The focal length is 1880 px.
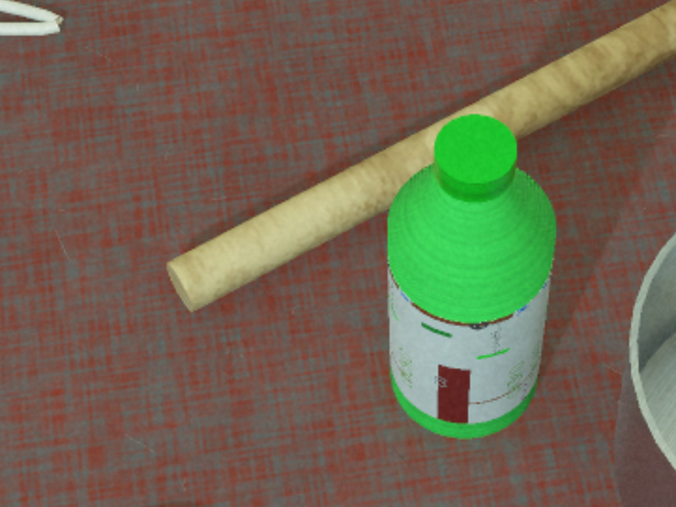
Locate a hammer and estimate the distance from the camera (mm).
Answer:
[542, 98], 873 mm

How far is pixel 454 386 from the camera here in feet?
2.525

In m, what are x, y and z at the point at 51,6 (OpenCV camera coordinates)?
(-0.142, -0.123, 0.940)

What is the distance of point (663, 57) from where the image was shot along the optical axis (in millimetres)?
893

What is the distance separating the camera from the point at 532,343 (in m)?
0.763

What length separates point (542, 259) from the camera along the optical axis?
2.331 ft

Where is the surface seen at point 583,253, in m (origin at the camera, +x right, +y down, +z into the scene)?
(0.112, 0.000, 0.857)

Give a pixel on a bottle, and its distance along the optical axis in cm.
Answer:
(469, 283), 70.2 cm

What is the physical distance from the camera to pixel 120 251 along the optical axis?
2.842ft

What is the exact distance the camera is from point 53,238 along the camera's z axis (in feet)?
2.858

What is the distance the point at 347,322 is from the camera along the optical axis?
843 mm

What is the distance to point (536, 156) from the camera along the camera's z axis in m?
0.885
